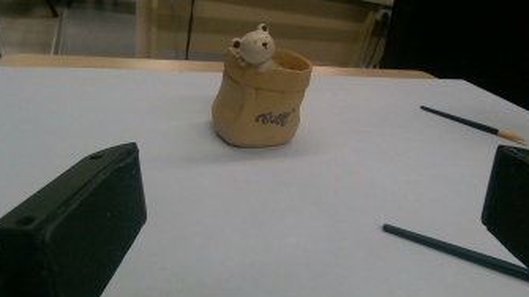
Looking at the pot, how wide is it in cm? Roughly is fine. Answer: 7 cm
